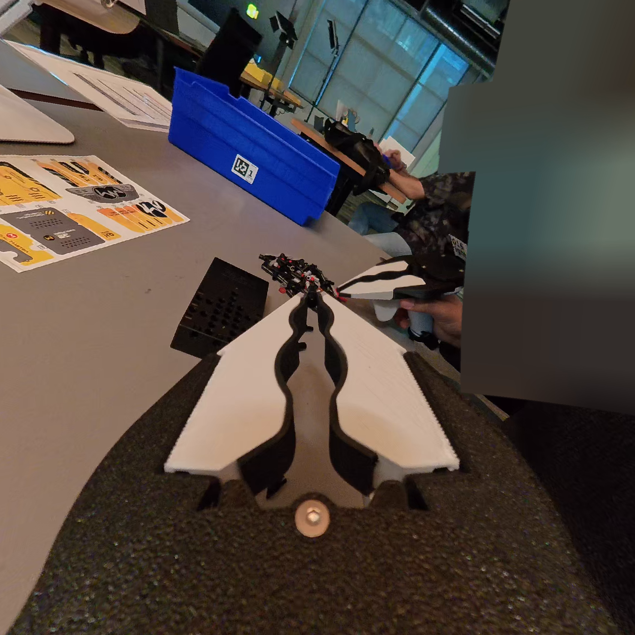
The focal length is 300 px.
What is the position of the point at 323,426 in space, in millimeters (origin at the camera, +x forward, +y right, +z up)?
(236, 5, -86)

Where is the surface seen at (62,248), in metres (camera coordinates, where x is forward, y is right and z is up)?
(0.227, -0.192, 0.051)

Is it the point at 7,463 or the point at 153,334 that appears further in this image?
the point at 153,334

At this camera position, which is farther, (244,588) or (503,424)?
(503,424)

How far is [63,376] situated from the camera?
0.163m

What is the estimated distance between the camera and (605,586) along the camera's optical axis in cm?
16.0

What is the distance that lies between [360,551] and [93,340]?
0.671 ft

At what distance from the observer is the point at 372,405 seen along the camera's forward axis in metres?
0.078

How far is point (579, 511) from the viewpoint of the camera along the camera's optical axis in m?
0.194

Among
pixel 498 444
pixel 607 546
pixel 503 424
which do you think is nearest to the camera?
pixel 498 444

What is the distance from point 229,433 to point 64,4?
15.53 inches

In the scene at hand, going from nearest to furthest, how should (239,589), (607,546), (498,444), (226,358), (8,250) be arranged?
(239,589), (498,444), (226,358), (607,546), (8,250)

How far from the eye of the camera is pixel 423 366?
0.298 ft

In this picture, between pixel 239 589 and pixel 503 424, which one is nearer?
pixel 239 589

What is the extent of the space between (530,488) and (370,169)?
5.734 feet

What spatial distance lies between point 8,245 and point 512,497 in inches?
11.83

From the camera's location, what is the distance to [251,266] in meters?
0.358

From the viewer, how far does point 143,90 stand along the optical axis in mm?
659

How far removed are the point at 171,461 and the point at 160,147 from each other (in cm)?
55.0

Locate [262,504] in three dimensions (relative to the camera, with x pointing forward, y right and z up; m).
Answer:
(0.168, -0.031, -0.106)

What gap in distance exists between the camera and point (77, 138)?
1.185ft

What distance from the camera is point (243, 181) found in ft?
1.744
